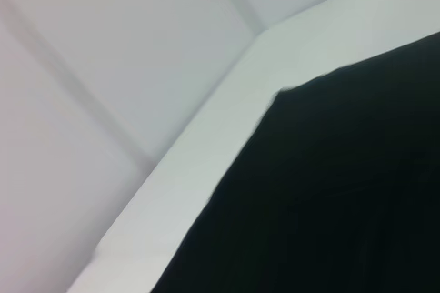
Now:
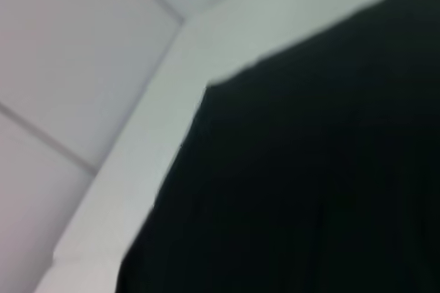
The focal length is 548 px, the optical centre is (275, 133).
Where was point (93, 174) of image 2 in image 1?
[149, 169]
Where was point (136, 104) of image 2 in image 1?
[200, 107]
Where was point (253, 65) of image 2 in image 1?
[325, 78]
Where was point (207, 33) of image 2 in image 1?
[280, 47]
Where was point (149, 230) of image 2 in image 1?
[201, 225]
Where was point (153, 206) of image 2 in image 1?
[207, 202]
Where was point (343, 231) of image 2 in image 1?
[413, 244]
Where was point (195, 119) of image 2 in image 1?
[259, 125]
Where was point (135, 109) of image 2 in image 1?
[199, 112]
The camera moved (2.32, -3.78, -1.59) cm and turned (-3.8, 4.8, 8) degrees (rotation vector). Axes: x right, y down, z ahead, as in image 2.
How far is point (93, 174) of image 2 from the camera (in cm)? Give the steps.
Same point in image 1: (149, 169)
Lens distortion: small
Without the rotation = (149, 169) rotated by (3.8, -4.8, -8) degrees = (104, 154)
Shift in y = 154 - 174 = -20 px
Pixels from centre = 154 - 133 = 21 px
Depth = (focal length * move down - pixels from centre * move ahead) / shift = (548 * (-3.78) - 21 * (-1.59)) / (-20) = (-2071.44 - (-33.39)) / (-20) = -2038.05 / (-20) = 101.9 cm
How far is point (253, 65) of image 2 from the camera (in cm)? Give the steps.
Same point in image 1: (325, 78)
Lens distortion: small
Without the rotation = (325, 78) rotated by (3.8, -4.8, -8) degrees = (269, 38)
Shift in y = 38 - 65 = -27 px
Pixels from centre = 38 - 133 = -95 px
Depth = (focal length * move down - pixels from centre * move ahead) / shift = (548 * (-3.78) - (-95) * (-1.59)) / (-27) = (-2071.44 - 151.05) / (-27) = -2222.49 / (-27) = 82.3 cm
